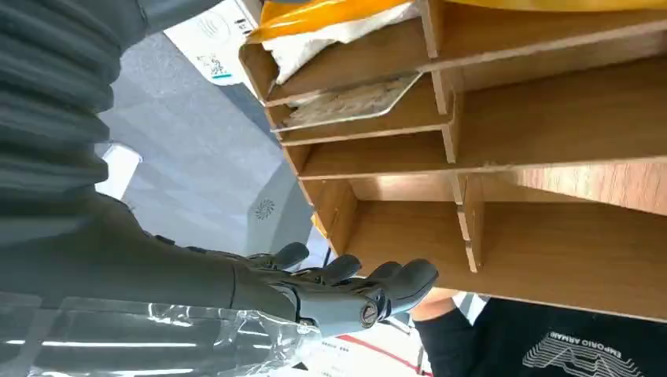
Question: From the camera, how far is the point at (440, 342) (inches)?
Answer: Approximately 26.0 inches.

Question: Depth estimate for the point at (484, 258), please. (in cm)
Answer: 21.3 centimetres or so.

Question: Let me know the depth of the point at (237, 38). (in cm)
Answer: Roughly 23.2 centimetres from the viewpoint.

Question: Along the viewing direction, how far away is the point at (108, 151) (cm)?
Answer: Estimated at 262.1 centimetres.

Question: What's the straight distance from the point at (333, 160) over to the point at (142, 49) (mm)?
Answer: Somewhere around 1669 millimetres.

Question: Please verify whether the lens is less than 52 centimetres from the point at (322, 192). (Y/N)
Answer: Y

